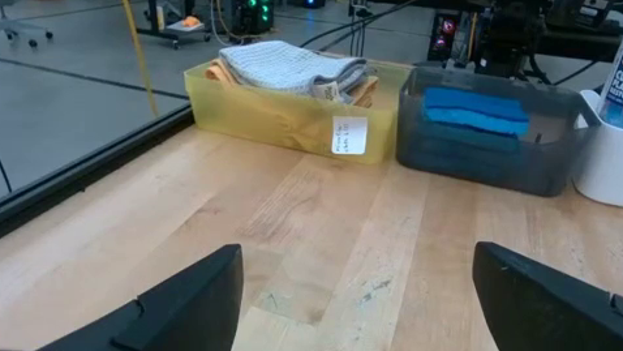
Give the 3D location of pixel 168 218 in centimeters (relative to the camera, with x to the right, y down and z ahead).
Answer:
(-12.3, 3.7, 36.4)

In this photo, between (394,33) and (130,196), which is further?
(394,33)

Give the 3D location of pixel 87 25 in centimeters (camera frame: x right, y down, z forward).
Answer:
(-254.2, -170.4, 483.0)

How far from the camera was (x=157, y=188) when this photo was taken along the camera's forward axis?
406 mm

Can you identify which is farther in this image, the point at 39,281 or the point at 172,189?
the point at 172,189

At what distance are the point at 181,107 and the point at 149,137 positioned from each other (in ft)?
0.237

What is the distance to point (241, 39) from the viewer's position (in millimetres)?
4677

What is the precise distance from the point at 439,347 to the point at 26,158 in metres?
2.467

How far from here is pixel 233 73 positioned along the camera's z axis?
53.1cm

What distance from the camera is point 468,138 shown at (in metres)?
0.431

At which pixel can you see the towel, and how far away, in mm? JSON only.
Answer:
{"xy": [287, 67], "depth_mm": 537}

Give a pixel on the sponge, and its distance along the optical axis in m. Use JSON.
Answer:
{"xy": [476, 110], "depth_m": 0.434}

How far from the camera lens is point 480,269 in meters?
0.104

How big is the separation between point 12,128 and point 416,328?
9.462 ft

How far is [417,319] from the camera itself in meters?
0.281

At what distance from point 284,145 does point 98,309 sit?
10.87 inches

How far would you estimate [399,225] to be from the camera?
1.232 feet

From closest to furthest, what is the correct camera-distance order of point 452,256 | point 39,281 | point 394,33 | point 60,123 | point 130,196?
point 39,281, point 452,256, point 130,196, point 60,123, point 394,33

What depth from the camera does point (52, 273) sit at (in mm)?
300
